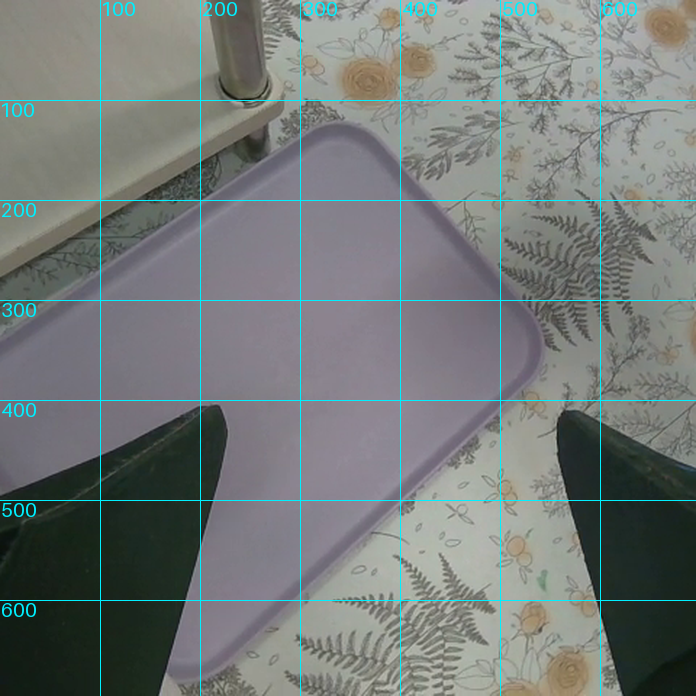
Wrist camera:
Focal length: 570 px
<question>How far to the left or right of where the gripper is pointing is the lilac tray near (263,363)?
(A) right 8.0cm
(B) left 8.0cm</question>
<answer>B</answer>
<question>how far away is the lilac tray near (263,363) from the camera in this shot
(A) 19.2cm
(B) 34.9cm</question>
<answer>B</answer>
